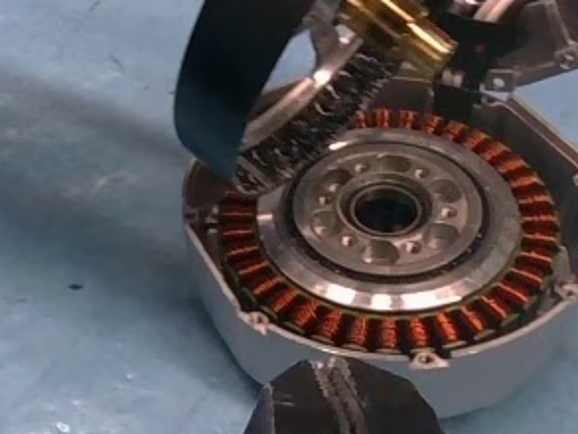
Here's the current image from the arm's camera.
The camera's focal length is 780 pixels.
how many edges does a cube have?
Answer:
a cube has 12 edges.
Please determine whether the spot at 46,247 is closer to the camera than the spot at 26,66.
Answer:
yes
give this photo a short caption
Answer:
opened motor on a blue surface
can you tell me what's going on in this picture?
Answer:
an open motor with a ring of copper windings and a silver metal center sits in a grey housing on a scuffed blue surface, with dark gripper parts in front of it.
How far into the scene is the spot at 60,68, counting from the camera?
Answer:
10.5 in
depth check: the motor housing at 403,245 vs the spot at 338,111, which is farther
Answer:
the motor housing at 403,245
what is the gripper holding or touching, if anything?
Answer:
can't tell for sure; nothing clearly gripped
